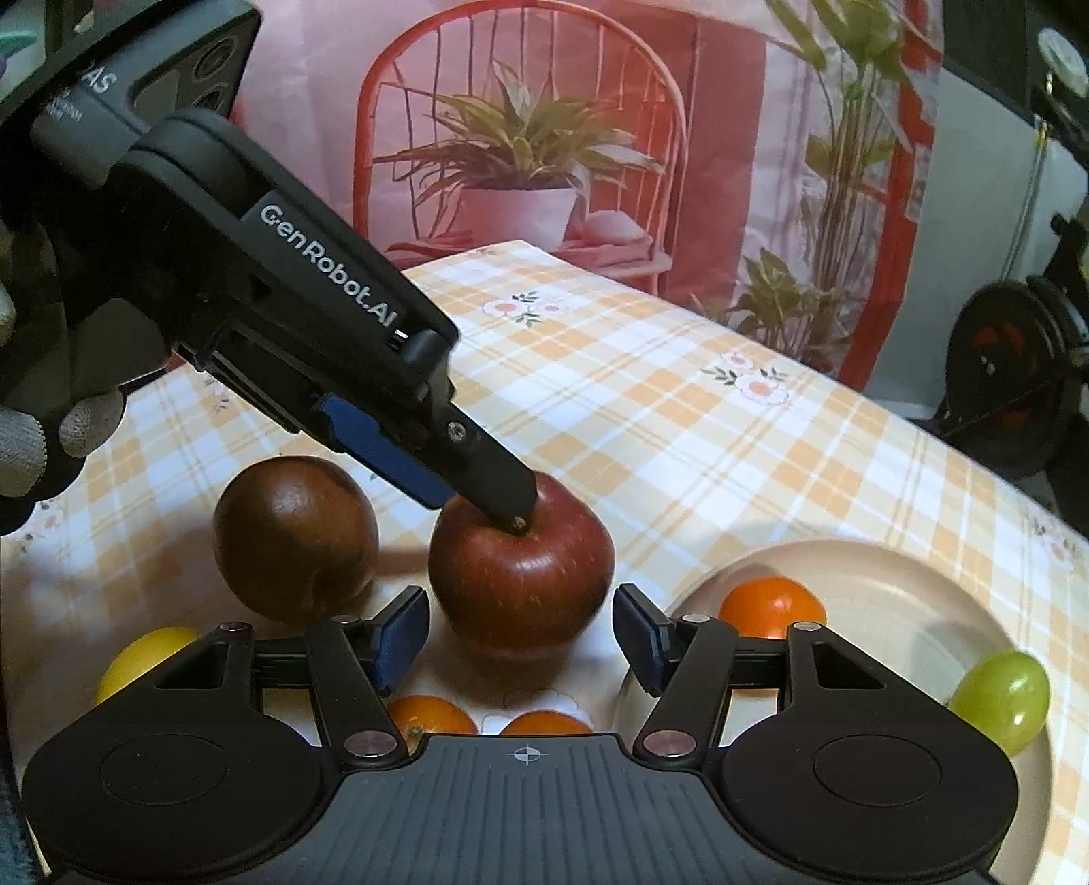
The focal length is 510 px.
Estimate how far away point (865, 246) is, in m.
0.627
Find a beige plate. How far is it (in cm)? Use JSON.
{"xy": [886, 603], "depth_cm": 17.3}
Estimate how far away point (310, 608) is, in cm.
16.7
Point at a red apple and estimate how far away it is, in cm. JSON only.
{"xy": [512, 594], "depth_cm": 12.2}
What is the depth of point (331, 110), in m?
0.432
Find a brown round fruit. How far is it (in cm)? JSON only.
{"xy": [293, 523], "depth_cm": 15.9}
